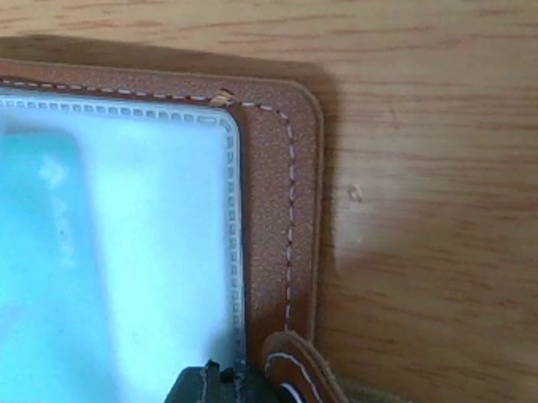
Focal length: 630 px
Prompt: Which edge of the photo, left or right, is the wallet at column 188, row 172 farther from?
Response: Right

Prompt: If the camera pans right, will the wallet at column 188, row 172 drift toward the middle of the frame?
Response: No

